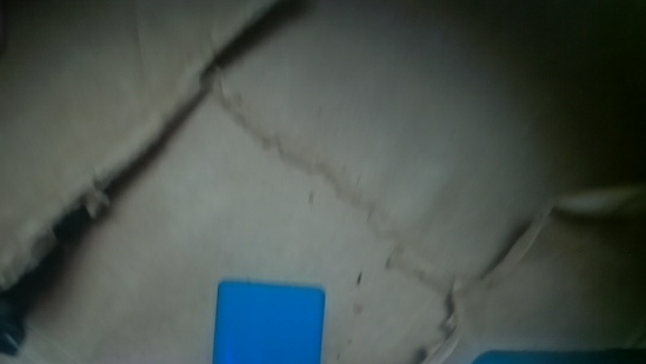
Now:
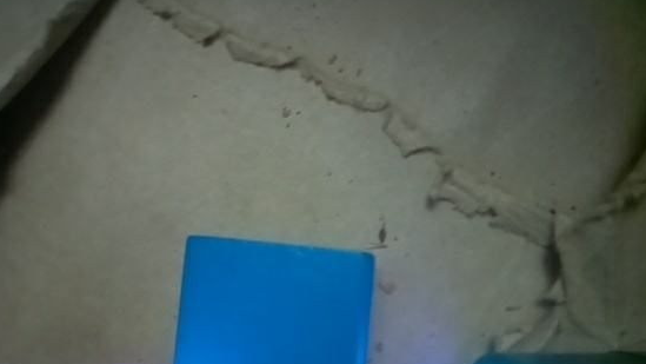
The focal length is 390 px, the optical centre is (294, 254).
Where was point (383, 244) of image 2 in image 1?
[358, 285]
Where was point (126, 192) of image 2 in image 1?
[203, 232]
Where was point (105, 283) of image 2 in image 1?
[183, 290]
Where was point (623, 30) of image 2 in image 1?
[514, 176]
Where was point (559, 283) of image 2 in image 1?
[452, 317]
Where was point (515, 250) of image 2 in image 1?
[431, 297]
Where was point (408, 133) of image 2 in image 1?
[382, 222]
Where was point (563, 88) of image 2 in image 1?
[470, 208]
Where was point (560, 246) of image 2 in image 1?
[455, 297]
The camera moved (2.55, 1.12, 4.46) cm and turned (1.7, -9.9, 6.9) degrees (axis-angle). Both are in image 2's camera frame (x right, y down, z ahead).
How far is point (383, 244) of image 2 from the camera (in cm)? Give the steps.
In image 1: (358, 285)
Lens distortion: small
Corrected for the turn = (358, 285) rotated by (-1.7, 9.9, -6.9) degrees = (434, 286)
Shift in x = 434 - 383 = 51 px
Pixels from centre = 434 - 294 = 140 px
Depth = (focal length * move right - pixels from centre * move ahead) / shift = (390 * 2.55 - 140 * 4.46) / 51 = (994.5 - 624.4) / 51 = 370.1 / 51 = 7.3 cm
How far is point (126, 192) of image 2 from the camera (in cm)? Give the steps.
In image 1: (203, 232)
Lens distortion: small
Corrected for the turn = (203, 232) rotated by (-1.7, 9.9, -6.9) degrees = (271, 251)
Shift in x = 271 - 126 = 145 px
Pixels from centre = 271 - 294 = -23 px
Depth = (focal length * move right - pixels from centre * move ahead) / shift = (390 * 2.55 - (-23) * 4.46) / 145 = (994.5 - (-102.58)) / 145 = 1097.08 / 145 = 7.6 cm
